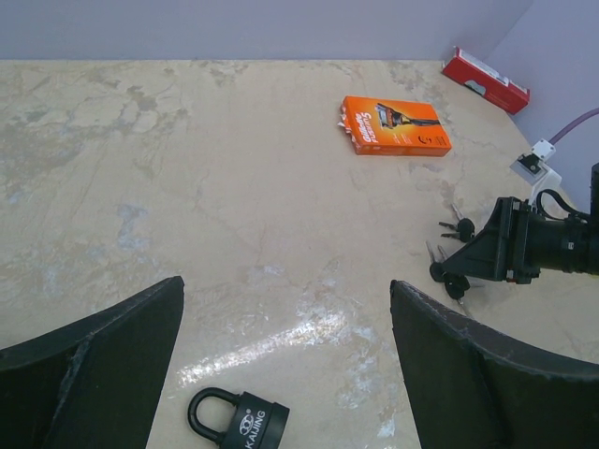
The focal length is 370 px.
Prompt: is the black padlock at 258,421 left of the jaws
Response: Yes

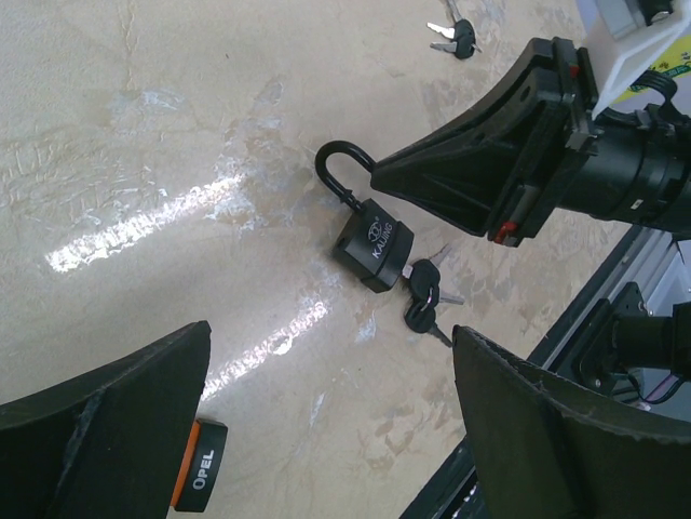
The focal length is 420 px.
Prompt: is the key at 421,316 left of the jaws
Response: No

